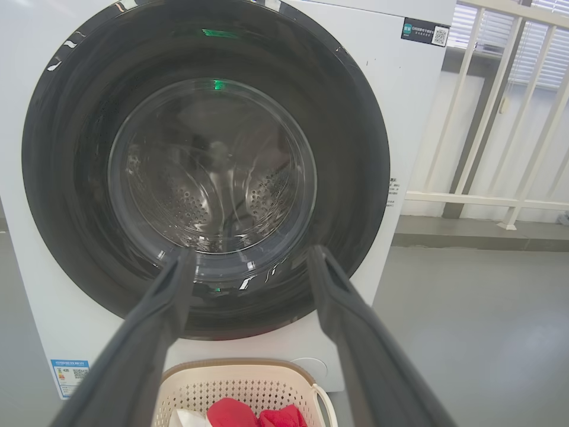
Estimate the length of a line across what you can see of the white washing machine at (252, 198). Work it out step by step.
True size ≈ 59.2 cm
Edge pixels: (2, 198), (402, 198)
Size in pixels = 402 - 2 = 400 px
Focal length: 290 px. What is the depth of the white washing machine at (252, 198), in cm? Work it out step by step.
Distance from the camera = focal length * true size / size in pixels = 290 * 59.2 / 400 = 42.9 cm
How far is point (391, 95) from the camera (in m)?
0.388
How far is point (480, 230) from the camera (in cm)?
139.2
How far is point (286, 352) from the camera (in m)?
0.543
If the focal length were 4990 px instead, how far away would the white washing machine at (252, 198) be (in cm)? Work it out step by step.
Distance from the camera = focal length * true size / size in pixels = 4990 * 59.2 / 400 = 738.5 cm
